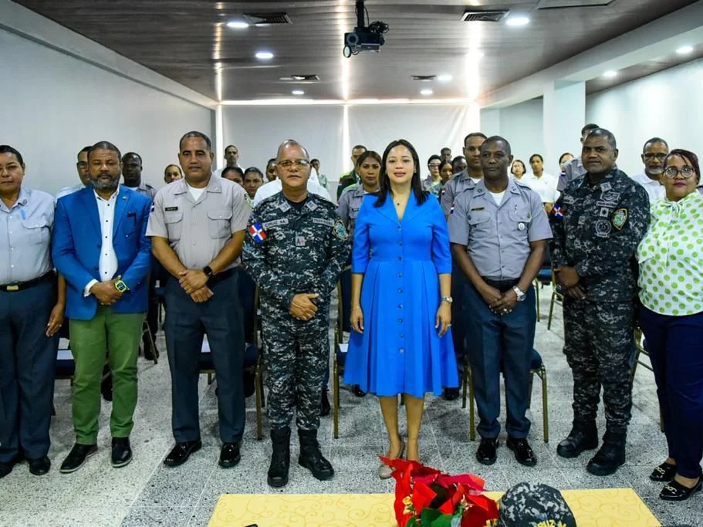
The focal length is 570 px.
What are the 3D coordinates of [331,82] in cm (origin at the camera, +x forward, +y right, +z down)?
(1011, -36, -324)

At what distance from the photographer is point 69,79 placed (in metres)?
6.12

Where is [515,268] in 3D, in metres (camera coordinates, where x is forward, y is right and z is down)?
(2.95, 0.85, 0.03)

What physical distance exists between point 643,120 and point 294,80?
6281 mm

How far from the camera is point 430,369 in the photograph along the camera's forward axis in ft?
9.33

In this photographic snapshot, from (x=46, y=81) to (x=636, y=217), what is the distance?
18.1 feet

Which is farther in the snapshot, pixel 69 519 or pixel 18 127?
pixel 18 127

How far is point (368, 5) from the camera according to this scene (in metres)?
5.31

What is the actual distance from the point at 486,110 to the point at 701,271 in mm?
11504

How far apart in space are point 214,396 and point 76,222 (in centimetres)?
169

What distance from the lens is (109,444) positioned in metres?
3.32

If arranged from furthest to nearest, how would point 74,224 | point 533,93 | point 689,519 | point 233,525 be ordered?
1. point 533,93
2. point 74,224
3. point 689,519
4. point 233,525

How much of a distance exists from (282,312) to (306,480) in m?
0.88

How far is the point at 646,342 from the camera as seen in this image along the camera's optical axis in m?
2.84

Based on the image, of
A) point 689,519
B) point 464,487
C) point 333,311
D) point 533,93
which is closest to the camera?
point 464,487

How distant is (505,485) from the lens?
282 centimetres

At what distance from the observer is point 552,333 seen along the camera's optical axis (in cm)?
568

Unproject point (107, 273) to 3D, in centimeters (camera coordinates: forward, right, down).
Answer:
(297, -129, 5)

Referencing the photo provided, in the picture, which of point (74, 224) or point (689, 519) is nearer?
point (689, 519)

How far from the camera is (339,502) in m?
1.86

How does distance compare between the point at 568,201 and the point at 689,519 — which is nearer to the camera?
the point at 689,519

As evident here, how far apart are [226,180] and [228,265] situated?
0.49 metres

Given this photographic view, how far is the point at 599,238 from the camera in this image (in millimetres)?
2810
